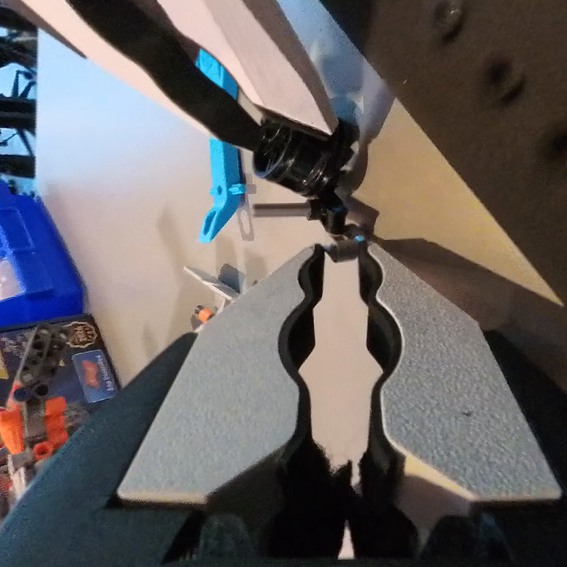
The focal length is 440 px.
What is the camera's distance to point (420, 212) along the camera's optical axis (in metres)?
0.13

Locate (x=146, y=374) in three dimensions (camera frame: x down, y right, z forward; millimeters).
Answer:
(18, -25, 88)

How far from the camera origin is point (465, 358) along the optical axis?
3.26 inches

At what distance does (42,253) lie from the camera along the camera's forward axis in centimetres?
51.2

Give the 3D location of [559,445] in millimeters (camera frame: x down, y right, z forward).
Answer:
(26, 45, 64)

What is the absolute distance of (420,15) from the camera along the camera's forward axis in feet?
0.34

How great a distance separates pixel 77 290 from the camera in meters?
0.50

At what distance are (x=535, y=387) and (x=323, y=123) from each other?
96mm

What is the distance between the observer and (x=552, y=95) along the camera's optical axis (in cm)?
8.3

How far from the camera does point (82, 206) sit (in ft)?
1.44

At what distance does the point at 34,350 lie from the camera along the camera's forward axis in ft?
0.76

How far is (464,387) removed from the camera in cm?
7.7

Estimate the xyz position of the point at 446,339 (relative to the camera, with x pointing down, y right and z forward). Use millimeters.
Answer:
(12, 35, 88)
